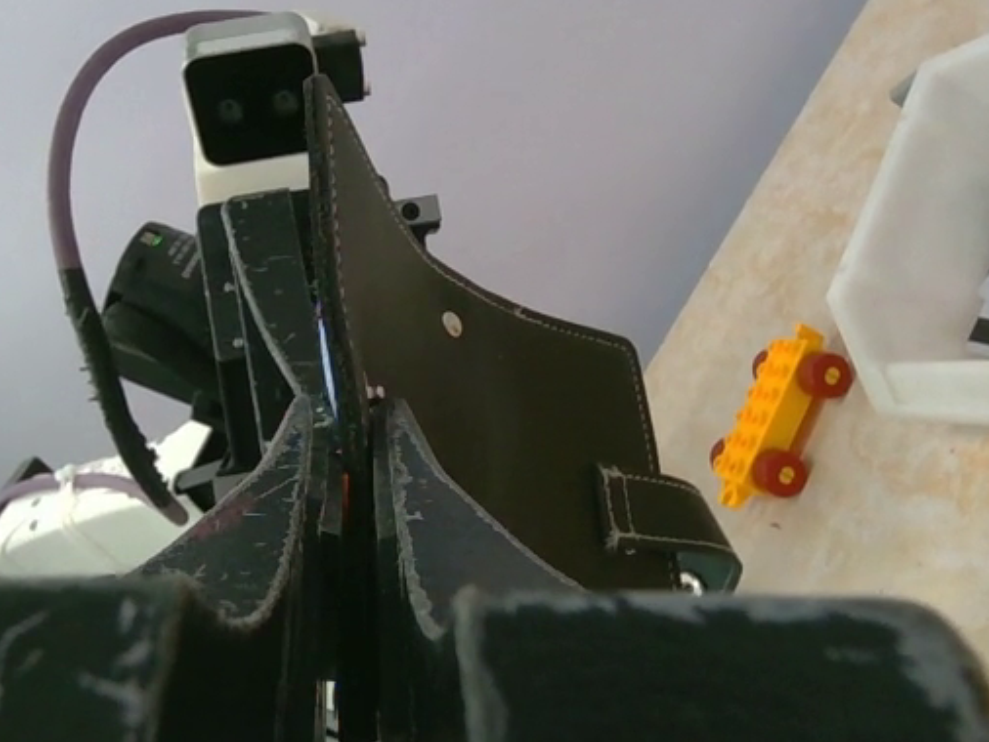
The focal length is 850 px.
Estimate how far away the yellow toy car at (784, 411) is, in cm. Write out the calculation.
Real size: about 11.1 cm
Edge pixels: (742, 502), (821, 334)
Apparent size = sqrt((821 - 742)^2 + (502 - 334)^2) = 186 px
Distance from the camera = focal length * real size / apparent size = 850 * 11.1 / 186 = 50.7 cm
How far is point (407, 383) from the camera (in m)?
0.157
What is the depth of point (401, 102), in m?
0.747
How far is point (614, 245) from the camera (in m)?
0.780
